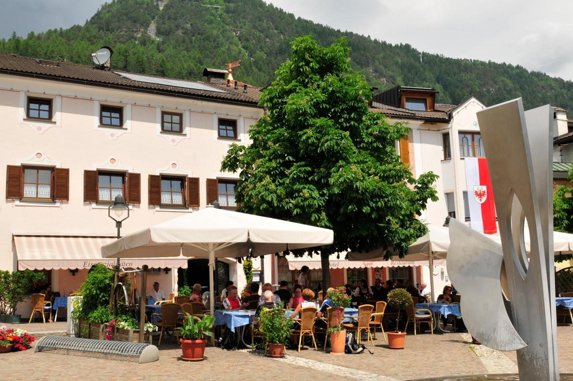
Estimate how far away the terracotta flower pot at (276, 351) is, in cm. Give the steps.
Edge pixels: (267, 350), (284, 350)
Real size ≈ 28.5 cm
Size in pixels = 284 − 267 = 17 px
Focal length ≈ 610 px
Depth = focal length × real size / size in pixels = 610 × 28.5 / 17 = 1022.6 cm
